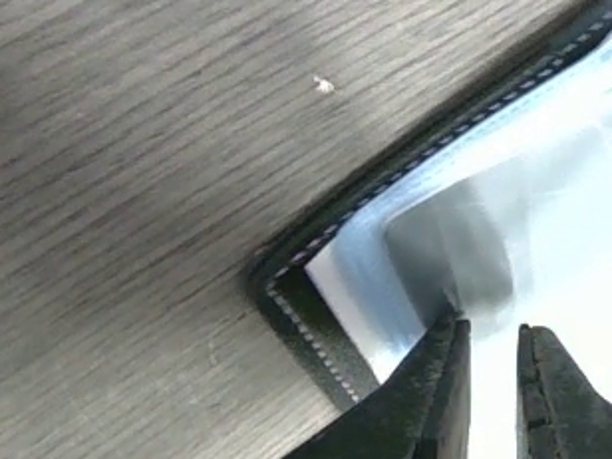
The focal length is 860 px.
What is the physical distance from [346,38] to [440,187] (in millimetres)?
33

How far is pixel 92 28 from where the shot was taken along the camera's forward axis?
0.090m

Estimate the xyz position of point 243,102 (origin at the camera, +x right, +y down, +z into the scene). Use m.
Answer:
(-0.007, -0.015, 0.105)

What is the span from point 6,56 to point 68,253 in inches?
1.00

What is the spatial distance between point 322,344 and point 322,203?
2.6cm

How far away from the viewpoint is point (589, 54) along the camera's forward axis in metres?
0.129

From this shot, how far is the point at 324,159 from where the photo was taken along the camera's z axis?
0.118m

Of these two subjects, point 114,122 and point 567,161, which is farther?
point 567,161

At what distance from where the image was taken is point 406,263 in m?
0.137

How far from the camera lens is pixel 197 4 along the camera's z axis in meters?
0.095

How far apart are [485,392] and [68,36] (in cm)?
10.8

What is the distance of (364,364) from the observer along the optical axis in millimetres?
145

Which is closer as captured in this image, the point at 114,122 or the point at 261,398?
the point at 114,122

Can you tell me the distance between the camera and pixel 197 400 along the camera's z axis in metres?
0.133

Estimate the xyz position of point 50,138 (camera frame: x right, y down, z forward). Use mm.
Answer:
(-25, -9, 95)

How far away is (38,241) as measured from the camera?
0.102 m

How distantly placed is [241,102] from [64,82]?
0.020m

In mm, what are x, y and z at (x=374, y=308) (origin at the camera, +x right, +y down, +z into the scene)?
(12, 13, 139)

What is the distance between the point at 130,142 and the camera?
10.0 centimetres

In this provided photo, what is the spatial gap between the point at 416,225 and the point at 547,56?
33 mm

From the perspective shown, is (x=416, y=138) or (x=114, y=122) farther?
(x=416, y=138)
